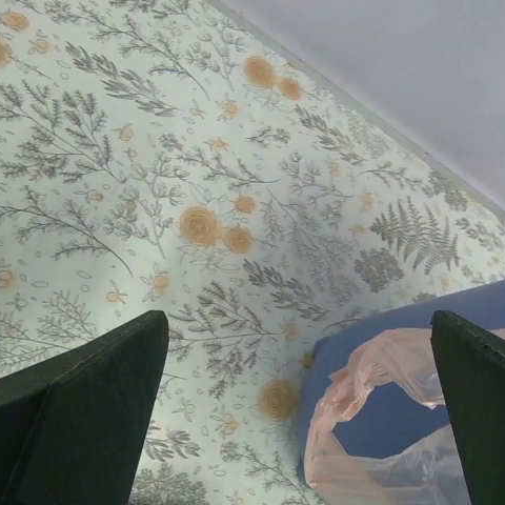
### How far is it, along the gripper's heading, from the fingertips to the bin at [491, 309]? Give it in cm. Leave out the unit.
7.0

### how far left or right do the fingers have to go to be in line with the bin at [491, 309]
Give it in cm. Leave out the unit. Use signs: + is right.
11.3

